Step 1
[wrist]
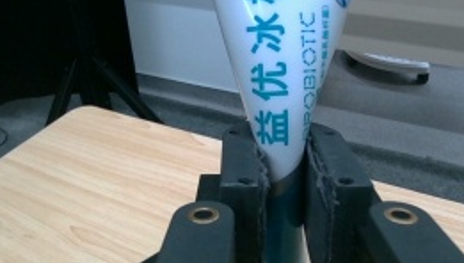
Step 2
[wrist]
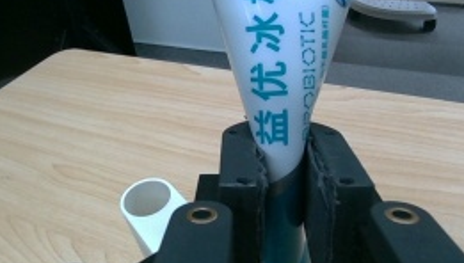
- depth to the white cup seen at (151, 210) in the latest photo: 6.5 inches
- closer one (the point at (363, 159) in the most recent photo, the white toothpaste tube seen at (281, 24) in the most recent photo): the white toothpaste tube seen at (281, 24) in the most recent photo
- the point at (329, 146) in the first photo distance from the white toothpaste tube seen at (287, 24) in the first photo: 1.2 inches
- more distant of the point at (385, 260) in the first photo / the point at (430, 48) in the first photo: the point at (430, 48) in the first photo
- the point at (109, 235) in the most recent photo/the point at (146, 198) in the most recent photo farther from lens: the point at (109, 235) in the most recent photo
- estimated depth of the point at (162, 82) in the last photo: 16.7 inches
